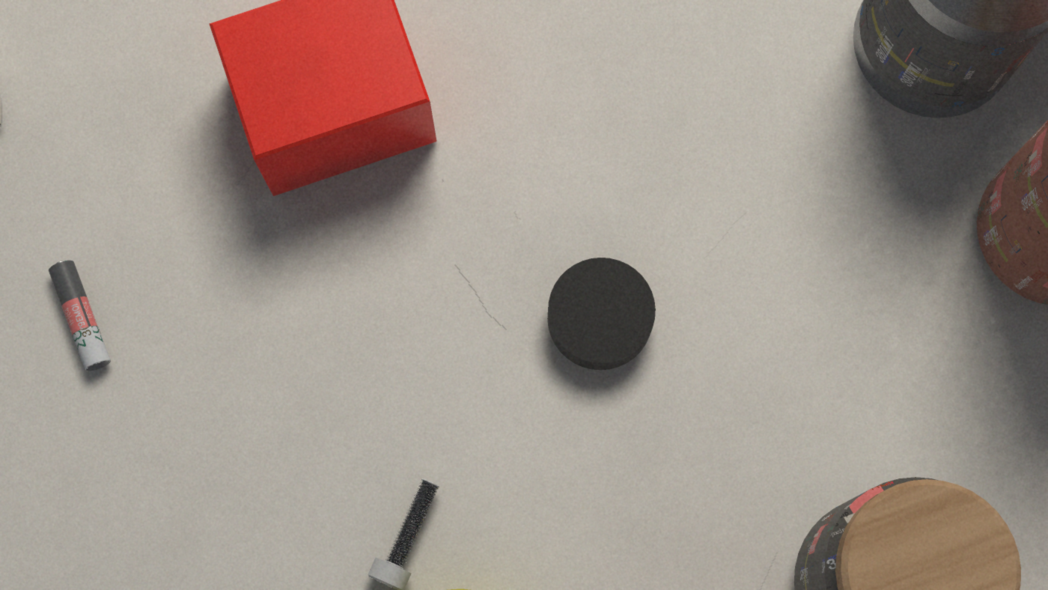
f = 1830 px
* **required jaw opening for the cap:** 0.042 metres
